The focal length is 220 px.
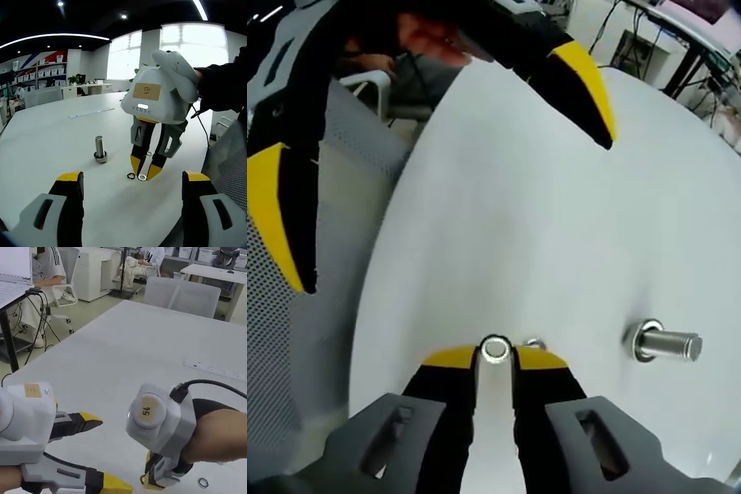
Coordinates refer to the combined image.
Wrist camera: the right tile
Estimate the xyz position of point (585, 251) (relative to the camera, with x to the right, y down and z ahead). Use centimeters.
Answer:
(7.2, 0.3, 15.9)

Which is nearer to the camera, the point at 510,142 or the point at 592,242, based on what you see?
the point at 592,242

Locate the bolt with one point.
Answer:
(667, 345)

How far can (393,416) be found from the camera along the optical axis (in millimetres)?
45

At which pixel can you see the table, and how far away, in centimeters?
(488, 236), 16.1 centimeters

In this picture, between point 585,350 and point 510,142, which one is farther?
point 510,142

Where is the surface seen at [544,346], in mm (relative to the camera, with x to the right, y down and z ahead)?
(37, 71, 142)

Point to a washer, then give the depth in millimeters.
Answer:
(494, 349), 125 millimeters

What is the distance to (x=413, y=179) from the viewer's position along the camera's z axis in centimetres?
17.3

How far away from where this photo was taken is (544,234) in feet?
0.532

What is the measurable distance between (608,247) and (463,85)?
238mm

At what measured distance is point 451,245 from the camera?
15.9cm

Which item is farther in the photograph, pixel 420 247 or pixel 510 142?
pixel 510 142

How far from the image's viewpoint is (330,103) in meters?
0.093

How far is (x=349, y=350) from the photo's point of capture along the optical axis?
0.498ft

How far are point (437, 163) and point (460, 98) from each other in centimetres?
9.6

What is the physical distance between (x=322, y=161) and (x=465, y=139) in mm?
126

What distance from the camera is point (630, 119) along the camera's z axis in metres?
0.202

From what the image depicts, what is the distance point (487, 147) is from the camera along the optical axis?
0.595ft

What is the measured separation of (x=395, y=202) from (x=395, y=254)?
4.6 centimetres
